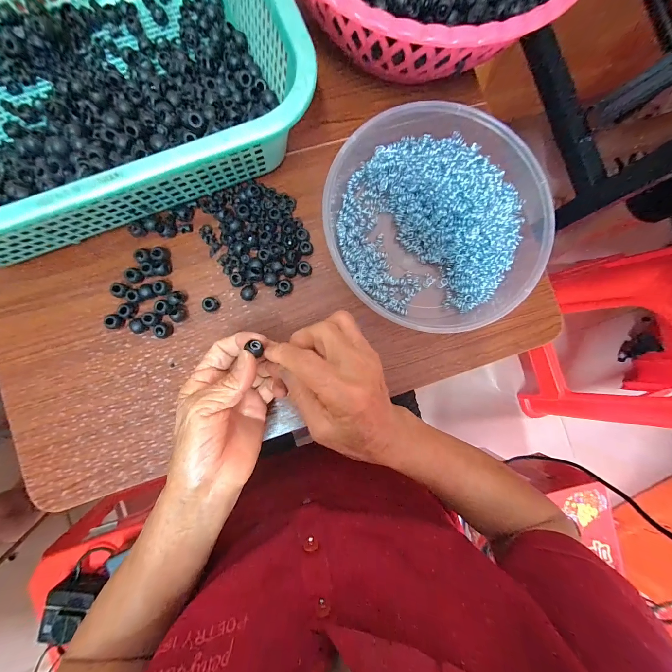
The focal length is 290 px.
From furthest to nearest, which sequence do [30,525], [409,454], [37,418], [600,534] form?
[30,525] → [600,534] → [37,418] → [409,454]

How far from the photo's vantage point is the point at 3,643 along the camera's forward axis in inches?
32.46

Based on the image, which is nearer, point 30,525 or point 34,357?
point 34,357

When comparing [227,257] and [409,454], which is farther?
[227,257]

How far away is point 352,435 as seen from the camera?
0.667 feet

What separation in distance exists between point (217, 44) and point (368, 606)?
523mm

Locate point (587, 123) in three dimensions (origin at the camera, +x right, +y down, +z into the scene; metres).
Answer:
(0.325, -0.275, 0.377)

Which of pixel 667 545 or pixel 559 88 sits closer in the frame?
pixel 559 88

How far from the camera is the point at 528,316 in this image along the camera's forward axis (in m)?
0.323

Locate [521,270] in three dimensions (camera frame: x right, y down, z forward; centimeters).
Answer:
(19.4, -6.8, 30.5)

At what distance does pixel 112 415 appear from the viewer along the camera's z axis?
0.959 feet

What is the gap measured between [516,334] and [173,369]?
14.52 inches

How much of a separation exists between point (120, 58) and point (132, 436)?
0.401 metres

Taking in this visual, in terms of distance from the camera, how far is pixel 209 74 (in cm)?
29.4

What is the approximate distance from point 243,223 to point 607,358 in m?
1.260

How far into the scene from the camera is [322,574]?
0.222 metres

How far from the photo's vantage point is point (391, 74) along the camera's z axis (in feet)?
0.953

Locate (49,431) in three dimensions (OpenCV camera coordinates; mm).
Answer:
(-283, 94, 288)

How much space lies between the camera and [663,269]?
52.8cm

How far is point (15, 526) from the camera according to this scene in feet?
2.069

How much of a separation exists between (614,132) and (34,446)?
2.393ft

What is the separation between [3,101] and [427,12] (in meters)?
0.432

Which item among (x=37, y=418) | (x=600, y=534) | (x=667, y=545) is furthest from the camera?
(x=667, y=545)
